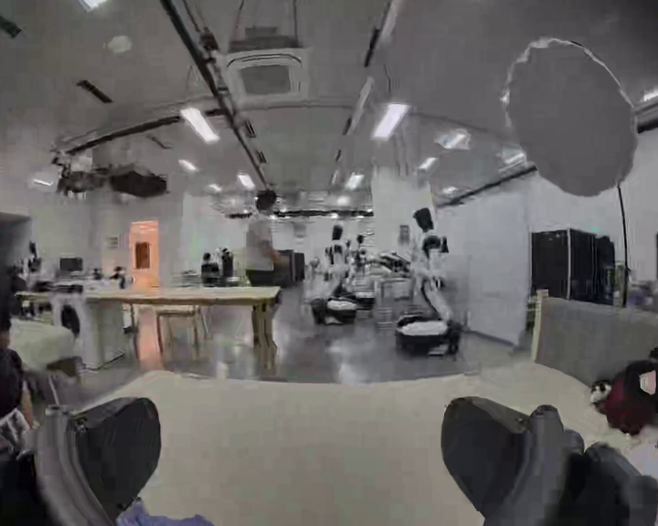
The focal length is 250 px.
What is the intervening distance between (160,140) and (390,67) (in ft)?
22.398

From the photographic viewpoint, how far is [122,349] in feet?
6.459

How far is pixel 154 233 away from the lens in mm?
6090

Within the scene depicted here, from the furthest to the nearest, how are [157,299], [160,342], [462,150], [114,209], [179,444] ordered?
[462,150]
[114,209]
[160,342]
[157,299]
[179,444]

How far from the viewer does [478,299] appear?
9.635ft

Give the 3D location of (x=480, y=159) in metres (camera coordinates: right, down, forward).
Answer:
(5.453, -3.702, 7.637)

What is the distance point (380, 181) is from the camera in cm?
595.4

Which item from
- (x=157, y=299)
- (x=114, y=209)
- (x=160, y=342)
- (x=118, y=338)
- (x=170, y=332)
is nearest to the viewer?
(x=157, y=299)

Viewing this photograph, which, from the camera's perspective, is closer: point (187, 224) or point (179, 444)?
point (179, 444)

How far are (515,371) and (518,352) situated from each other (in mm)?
1756

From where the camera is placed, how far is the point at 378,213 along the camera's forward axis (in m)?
5.955

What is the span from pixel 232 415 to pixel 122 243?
7919mm

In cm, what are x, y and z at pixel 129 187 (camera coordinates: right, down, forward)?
(-518.1, -211.0, 508.5)

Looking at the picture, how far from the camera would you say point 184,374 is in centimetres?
98.1

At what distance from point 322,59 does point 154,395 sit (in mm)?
5736

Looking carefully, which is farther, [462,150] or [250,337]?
[462,150]

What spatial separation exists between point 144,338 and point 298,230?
6.547m

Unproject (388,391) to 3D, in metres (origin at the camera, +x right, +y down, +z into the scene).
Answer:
(0.253, 0.520, 0.938)

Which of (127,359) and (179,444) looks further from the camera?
(127,359)

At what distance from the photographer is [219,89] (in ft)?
9.878

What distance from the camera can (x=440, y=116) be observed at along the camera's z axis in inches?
231.26

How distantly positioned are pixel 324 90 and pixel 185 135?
433.8cm

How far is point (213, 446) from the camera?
53.5 centimetres
